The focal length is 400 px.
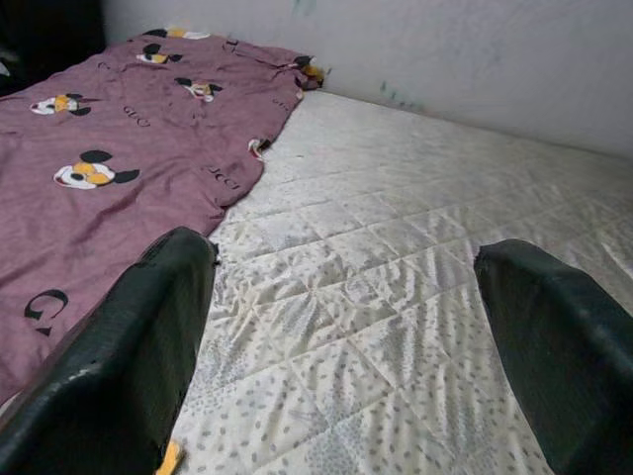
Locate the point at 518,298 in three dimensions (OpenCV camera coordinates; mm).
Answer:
(41, 13, 83)

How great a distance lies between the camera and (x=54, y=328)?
44.7 cm

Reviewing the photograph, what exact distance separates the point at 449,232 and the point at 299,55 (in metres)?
0.808

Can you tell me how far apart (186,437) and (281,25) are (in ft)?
3.948

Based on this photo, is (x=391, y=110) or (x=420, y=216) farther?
(x=391, y=110)

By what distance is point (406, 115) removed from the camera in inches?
49.93

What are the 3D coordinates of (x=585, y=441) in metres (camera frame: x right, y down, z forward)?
(0.043, 0.033, 0.065)

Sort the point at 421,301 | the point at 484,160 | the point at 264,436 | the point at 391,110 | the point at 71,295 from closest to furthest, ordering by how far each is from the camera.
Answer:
the point at 264,436 < the point at 71,295 < the point at 421,301 < the point at 484,160 < the point at 391,110

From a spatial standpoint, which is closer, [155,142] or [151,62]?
[155,142]

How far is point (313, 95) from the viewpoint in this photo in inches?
50.07

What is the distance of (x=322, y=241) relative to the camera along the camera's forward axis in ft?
2.281

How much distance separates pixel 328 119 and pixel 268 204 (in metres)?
0.482

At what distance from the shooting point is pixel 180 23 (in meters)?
1.301

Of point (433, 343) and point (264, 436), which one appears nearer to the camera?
point (264, 436)

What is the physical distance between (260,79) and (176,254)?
3.983 feet

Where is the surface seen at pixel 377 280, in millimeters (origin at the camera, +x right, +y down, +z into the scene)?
(95, 75, 639)

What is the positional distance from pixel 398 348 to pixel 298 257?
21.3 cm

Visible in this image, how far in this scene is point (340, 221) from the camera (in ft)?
2.472

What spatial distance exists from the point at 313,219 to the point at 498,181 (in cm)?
53.4

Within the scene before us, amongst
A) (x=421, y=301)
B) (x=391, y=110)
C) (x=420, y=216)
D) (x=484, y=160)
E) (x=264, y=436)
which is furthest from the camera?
(x=391, y=110)

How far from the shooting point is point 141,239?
58.4 cm

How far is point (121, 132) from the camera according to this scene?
84.7 centimetres

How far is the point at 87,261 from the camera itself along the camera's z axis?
0.535m
